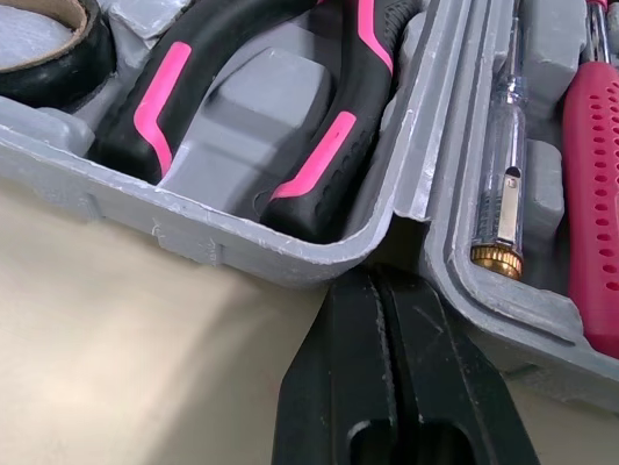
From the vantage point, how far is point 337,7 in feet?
0.448

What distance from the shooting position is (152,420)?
84 millimetres

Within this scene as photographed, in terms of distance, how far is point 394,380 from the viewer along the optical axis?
0.062 metres

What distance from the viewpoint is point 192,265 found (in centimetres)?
9.7

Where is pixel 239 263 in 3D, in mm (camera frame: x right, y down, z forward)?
(-13, 6, 87)

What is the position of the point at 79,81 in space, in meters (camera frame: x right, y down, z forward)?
(-0.047, -0.031, 0.096)

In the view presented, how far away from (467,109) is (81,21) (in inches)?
3.41

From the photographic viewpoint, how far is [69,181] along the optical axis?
80mm

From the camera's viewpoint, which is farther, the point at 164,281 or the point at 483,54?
the point at 483,54

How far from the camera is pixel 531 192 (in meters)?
0.108

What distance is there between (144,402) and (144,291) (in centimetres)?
2.2

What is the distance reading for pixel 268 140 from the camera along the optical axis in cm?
10.8

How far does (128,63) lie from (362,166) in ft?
0.187

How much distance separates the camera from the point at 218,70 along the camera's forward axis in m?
0.107

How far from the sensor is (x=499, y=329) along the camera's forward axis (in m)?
0.078

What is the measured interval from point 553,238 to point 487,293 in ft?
0.127

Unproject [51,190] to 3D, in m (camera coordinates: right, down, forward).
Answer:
(-0.047, -0.008, 0.085)

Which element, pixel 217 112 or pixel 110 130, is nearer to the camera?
pixel 110 130

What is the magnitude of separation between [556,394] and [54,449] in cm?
9.3

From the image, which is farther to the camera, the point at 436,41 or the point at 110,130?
the point at 436,41
